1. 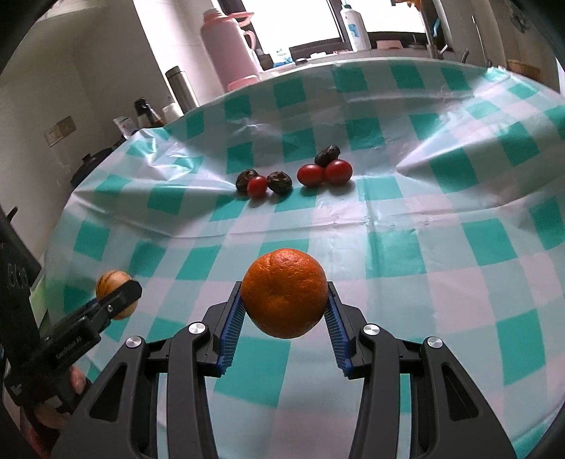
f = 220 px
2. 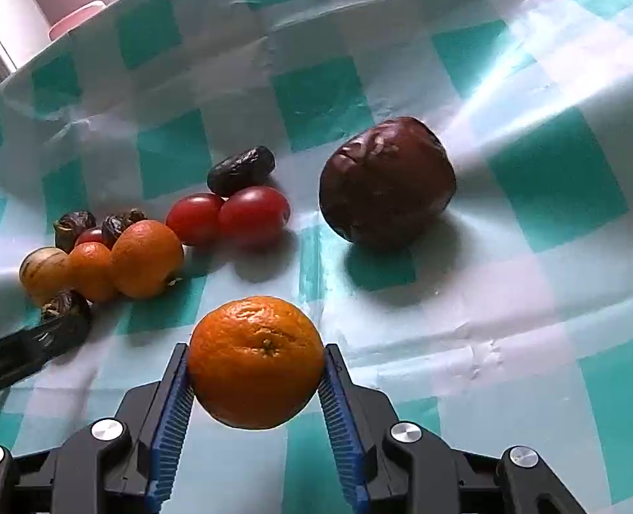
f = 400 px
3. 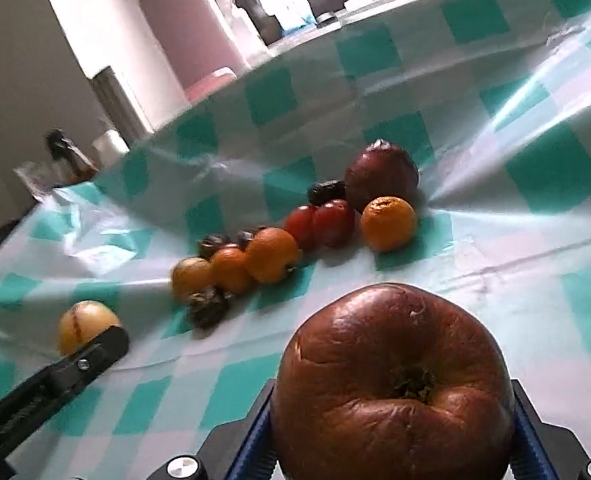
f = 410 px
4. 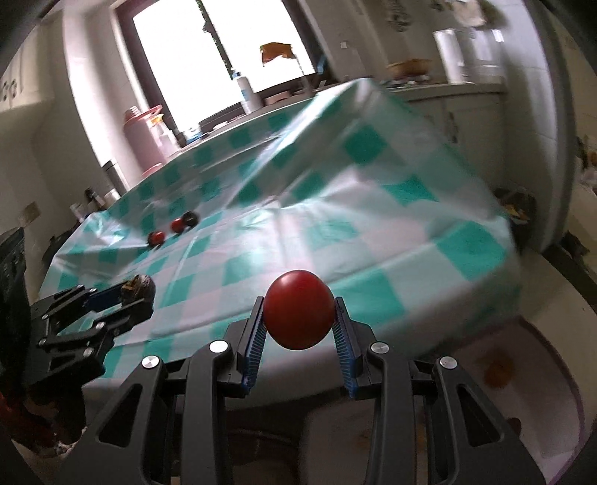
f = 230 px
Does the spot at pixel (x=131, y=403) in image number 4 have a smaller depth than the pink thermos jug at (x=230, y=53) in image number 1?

Yep.

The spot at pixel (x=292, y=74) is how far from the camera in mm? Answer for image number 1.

329 mm.

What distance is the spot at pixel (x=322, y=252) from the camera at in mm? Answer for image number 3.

352 mm.

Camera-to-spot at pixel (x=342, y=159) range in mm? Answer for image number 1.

315 mm.

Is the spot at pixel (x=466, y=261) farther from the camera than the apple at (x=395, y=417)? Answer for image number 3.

Yep.

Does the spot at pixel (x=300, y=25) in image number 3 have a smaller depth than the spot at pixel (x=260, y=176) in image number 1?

Nope.

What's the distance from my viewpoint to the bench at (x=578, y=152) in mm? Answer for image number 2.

156 mm.

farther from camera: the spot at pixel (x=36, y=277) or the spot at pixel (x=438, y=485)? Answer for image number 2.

The spot at pixel (x=36, y=277).

